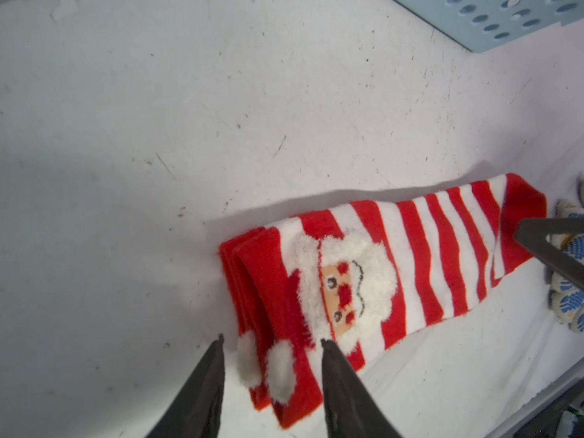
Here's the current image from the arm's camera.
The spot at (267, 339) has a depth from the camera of 3.9 inches.
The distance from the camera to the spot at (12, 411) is 3.1 inches.
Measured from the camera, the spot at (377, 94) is 6.2 inches away.
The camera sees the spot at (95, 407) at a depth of 3.6 inches.
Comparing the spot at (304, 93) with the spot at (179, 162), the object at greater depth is the spot at (304, 93).
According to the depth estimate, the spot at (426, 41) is 7.1 inches from the camera.
